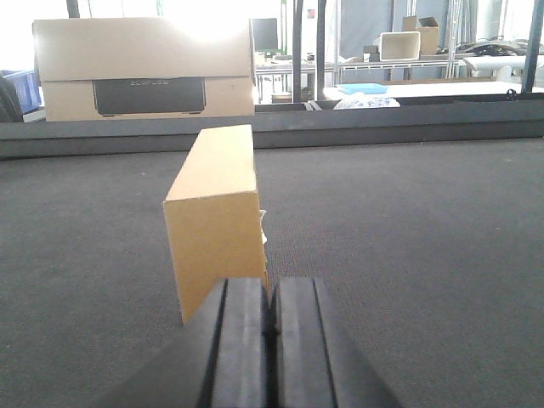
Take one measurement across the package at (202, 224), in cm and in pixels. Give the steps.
Actual span ≈ 5.5 cm
Edge pixels: (167, 228), (261, 218)
Apparent span = √((261 - 167)² + (228 - 218)²) = 95 px
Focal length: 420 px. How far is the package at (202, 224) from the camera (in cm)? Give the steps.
Distance from the camera = focal length · actual span / apparent span = 420 · 5.5 / 95 = 24.3 cm
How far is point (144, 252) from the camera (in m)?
0.503
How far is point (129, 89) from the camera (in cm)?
95.5
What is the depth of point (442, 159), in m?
0.835
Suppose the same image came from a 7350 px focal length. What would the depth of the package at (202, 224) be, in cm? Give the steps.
Distance from the camera = focal length · actual span / apparent span = 7350 · 5.5 / 95 = 425.5 cm
